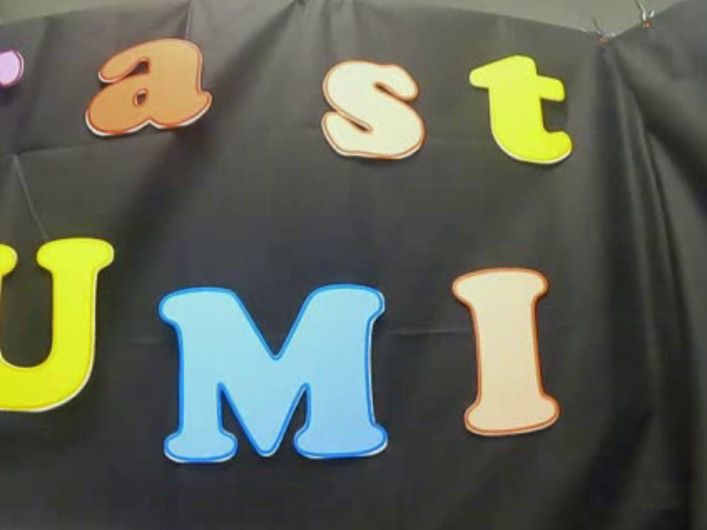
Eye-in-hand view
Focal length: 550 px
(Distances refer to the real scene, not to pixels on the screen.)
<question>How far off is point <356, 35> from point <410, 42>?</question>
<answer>0.104 m</answer>
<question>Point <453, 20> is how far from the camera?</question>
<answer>1.017 m</answer>
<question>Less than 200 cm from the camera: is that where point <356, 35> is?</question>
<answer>yes</answer>
